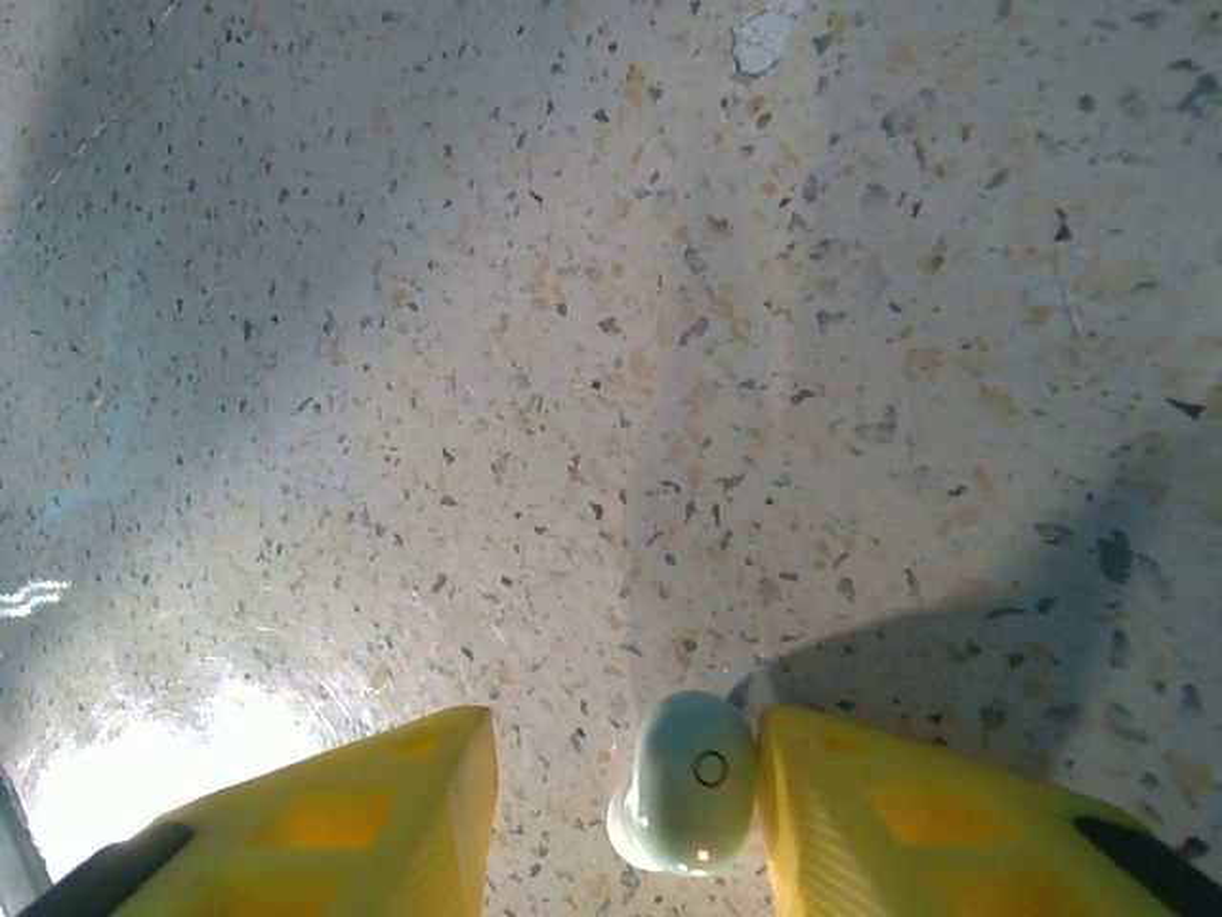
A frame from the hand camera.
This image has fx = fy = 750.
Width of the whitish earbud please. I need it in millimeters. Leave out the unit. 15
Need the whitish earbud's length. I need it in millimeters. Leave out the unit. 23
